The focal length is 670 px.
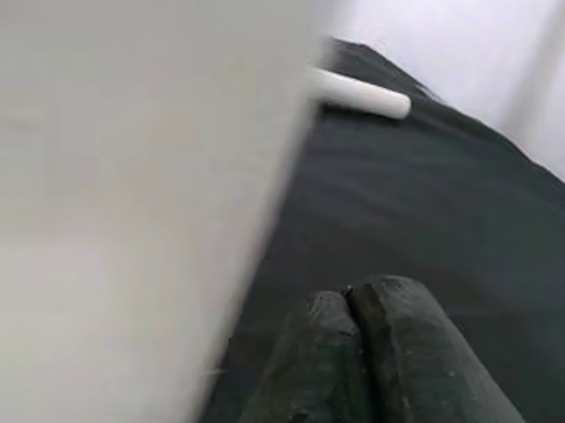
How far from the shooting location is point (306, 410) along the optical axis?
0.217ft

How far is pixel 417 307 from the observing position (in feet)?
0.264

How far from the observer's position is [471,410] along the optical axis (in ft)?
0.209

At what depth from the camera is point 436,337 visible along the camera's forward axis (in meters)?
0.074

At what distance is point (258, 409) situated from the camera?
7.1 centimetres

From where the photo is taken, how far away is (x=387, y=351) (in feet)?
0.238

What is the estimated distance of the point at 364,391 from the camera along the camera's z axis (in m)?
0.069
